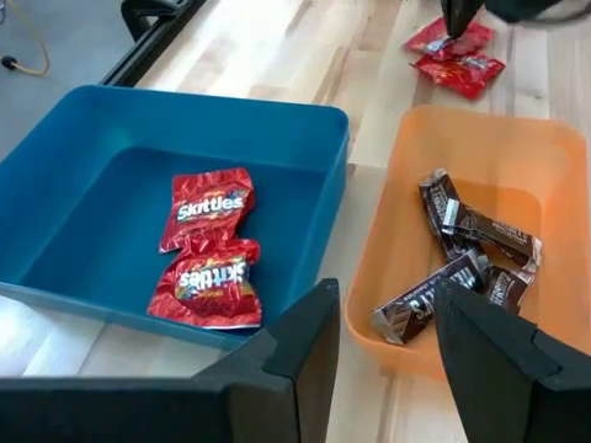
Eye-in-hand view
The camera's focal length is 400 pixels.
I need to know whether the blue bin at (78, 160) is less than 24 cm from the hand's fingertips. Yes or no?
no
